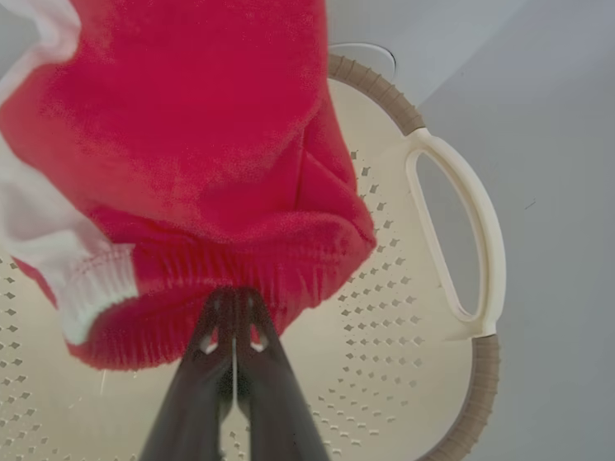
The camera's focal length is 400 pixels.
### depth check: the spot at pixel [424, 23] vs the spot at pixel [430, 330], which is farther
The spot at pixel [424, 23].

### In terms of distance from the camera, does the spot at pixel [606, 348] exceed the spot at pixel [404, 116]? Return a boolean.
True

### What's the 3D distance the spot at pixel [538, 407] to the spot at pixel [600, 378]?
0.081 metres.

